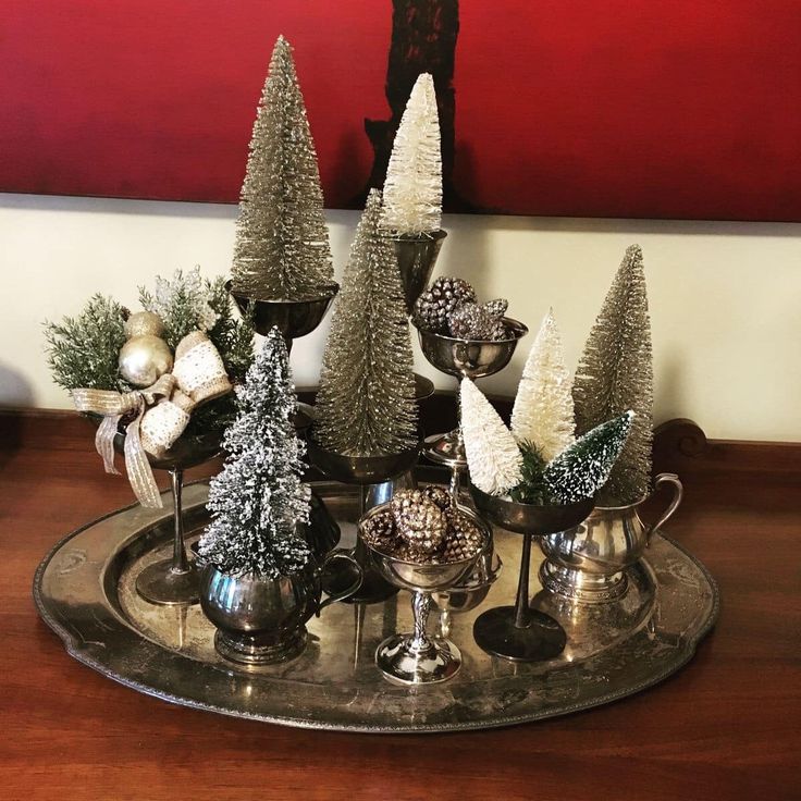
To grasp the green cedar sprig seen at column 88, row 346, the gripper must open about 72 mm.
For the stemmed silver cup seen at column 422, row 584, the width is 86 mm.
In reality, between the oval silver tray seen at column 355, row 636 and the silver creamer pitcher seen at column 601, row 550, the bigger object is the oval silver tray.
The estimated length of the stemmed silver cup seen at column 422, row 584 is 135 mm.
